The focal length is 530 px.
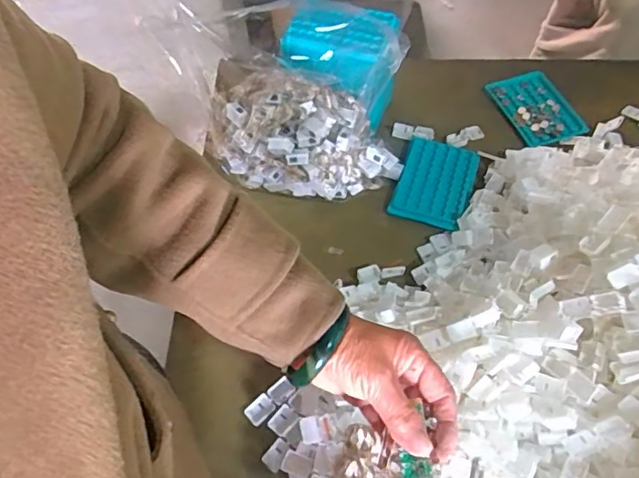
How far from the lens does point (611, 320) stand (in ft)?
1.56

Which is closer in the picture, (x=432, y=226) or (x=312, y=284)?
(x=312, y=284)

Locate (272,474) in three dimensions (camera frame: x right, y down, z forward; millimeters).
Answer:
(-45, 224, 504)

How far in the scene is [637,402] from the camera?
44.1 cm

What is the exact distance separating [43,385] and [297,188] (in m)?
0.50

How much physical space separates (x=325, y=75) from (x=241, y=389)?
0.34 meters

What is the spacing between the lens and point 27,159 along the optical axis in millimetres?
159

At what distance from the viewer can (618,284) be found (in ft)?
1.50

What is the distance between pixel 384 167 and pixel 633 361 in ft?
1.13

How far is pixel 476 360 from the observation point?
18.94 inches

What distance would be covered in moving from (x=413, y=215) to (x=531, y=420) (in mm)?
269

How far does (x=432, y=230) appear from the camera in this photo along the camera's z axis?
0.64 metres

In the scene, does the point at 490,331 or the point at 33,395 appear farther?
the point at 490,331

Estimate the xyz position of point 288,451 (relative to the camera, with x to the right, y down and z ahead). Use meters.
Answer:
(-0.029, 0.203, 0.509)

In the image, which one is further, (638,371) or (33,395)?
(638,371)

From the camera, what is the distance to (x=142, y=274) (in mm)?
345

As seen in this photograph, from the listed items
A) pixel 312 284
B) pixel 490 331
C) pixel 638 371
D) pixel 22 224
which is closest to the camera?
pixel 22 224

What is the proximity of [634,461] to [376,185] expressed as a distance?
384mm

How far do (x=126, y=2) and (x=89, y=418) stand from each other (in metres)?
1.10

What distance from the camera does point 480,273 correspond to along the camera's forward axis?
572mm

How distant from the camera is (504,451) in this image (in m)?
0.46

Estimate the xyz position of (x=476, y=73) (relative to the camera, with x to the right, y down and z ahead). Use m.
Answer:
(0.229, -0.242, 0.775)

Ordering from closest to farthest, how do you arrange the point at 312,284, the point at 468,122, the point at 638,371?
the point at 312,284 → the point at 638,371 → the point at 468,122
